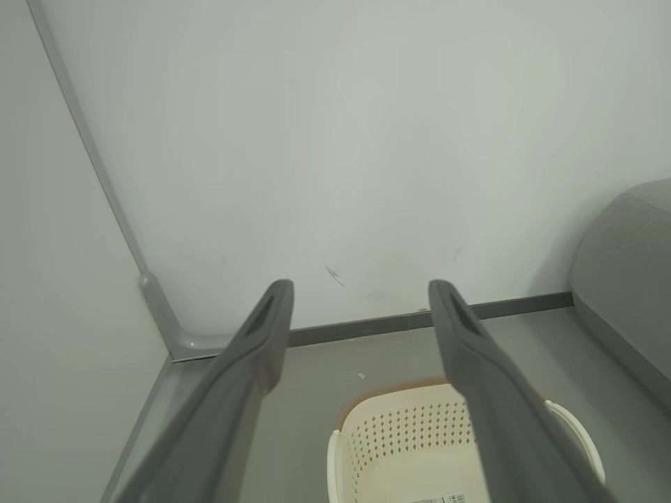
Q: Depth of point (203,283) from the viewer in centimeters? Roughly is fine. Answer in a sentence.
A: The distance between the lens and point (203,283) is 69 centimetres.
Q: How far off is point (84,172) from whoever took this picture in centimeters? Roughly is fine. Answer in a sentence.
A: Point (84,172) has a depth from the camera of 52 centimetres.
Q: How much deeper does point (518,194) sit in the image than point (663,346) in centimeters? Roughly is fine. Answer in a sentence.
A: Measured from the camera, point (518,194) sits behind point (663,346) by 15 centimetres.
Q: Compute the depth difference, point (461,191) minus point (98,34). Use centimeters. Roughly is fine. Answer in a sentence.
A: Depth-wise, point (461,191) exceeds point (98,34) by 14 centimetres.
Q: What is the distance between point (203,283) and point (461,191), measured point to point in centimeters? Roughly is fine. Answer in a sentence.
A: Taking depth into account, point (203,283) and point (461,191) are 52 centimetres apart.
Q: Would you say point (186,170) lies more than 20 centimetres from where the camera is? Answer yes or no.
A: Yes
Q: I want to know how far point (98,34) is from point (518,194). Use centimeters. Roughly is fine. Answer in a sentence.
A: The Euclidean distance from point (98,34) to point (518,194) measures 71 centimetres.
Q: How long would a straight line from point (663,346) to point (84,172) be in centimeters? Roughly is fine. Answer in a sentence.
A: Between point (663,346) and point (84,172), the distance is 90 centimetres.
